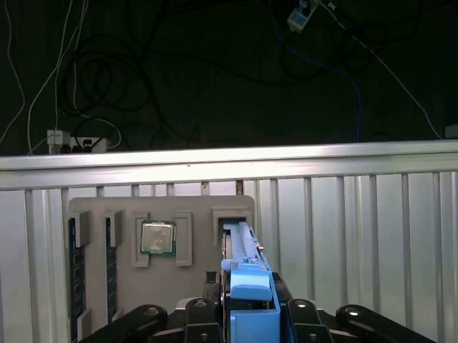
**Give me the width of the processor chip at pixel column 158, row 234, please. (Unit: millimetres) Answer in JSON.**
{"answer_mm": 35}

